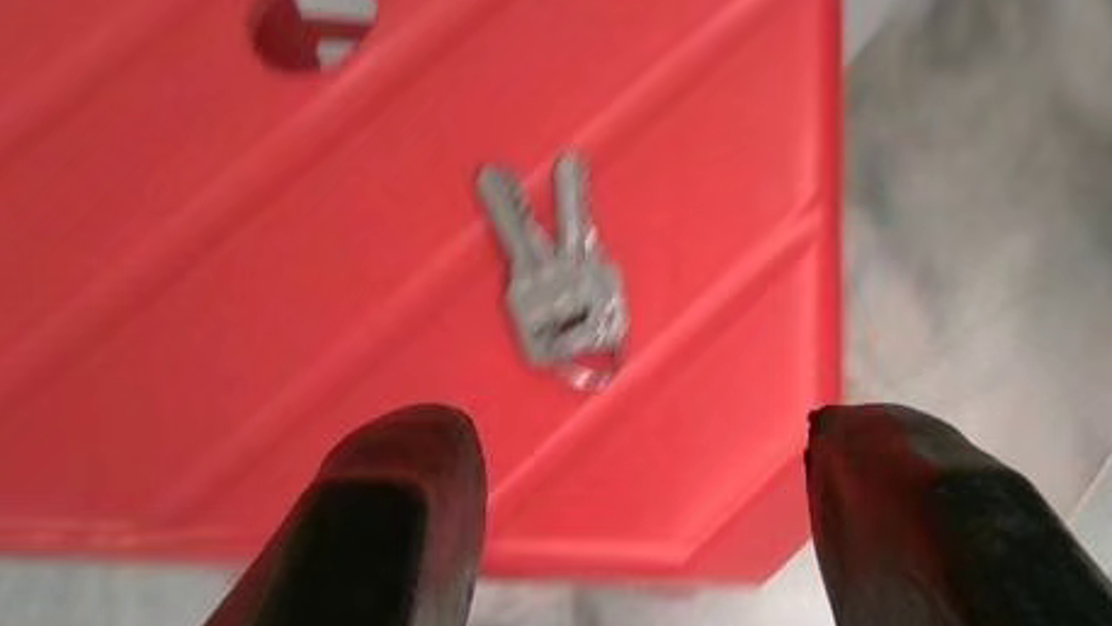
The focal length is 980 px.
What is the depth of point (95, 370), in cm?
22.4
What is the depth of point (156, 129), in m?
0.230
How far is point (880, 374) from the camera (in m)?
0.673
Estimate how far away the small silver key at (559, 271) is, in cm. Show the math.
Physical size ≈ 2.4 cm
Edge pixels: (508, 285), (606, 259)
Size in the image = √((606 - 508)² + (285 - 259)²) = 101 px
Depth = focal length × physical size / size in the image = 980 × 2.4 / 101 = 23.3 cm
